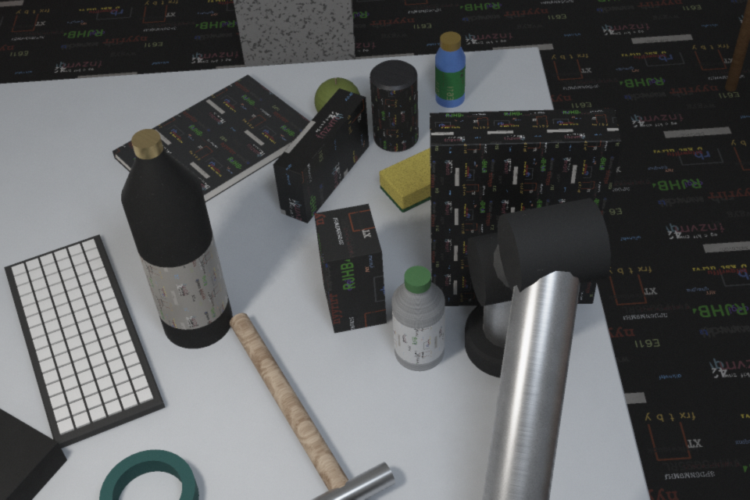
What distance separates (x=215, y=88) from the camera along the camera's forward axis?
5.300 feet

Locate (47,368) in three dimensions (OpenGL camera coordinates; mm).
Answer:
(-396, -143, -1253)

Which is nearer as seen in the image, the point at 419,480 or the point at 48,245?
the point at 419,480

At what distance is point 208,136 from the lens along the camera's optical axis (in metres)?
1.520

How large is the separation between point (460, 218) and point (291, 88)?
1.721ft

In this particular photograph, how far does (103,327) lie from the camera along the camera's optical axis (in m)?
1.290

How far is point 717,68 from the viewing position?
2.682 m

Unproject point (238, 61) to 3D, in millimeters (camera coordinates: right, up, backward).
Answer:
(-368, 509, -2797)

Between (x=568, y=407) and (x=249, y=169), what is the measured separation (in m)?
0.572

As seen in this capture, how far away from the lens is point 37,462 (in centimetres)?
114.0

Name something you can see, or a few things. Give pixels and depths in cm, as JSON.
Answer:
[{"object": "bottle", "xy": [419, 321], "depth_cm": 117.1}, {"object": "can", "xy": [394, 105], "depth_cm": 143.0}]

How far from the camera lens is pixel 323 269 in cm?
125.1

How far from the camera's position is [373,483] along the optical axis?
112.1 centimetres

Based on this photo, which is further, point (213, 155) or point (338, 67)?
point (338, 67)

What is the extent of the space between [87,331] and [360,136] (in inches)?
18.30

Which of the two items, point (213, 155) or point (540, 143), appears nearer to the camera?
point (540, 143)

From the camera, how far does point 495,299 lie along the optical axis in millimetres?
1127

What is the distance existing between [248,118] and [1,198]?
0.371m
